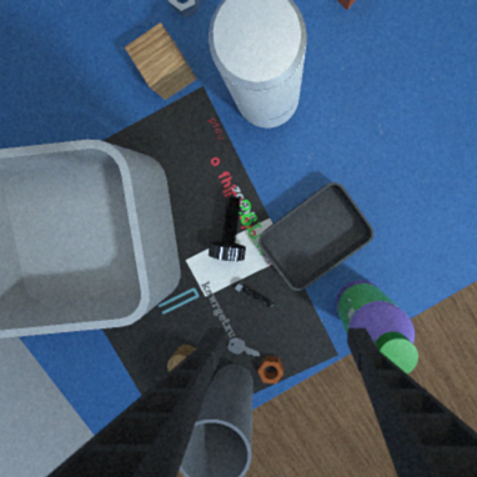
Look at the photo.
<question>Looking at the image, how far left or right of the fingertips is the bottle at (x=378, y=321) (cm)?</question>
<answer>Right: 7.6 cm</answer>
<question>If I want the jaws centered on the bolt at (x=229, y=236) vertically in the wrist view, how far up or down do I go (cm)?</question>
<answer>Up: 1.5 cm</answer>
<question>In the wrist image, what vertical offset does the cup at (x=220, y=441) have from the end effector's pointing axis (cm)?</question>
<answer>Down: 18.7 cm</answer>
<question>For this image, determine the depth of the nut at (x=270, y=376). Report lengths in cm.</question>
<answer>Approximately 35.8 cm</answer>
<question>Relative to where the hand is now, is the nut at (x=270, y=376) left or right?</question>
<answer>Left</answer>
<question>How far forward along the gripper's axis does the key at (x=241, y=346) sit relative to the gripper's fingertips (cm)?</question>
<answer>Approximately 21.2 cm</answer>
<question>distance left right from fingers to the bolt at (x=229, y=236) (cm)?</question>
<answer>Left: 5.9 cm</answer>
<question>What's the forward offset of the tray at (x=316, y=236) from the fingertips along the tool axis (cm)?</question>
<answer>Approximately 21.5 cm</answer>
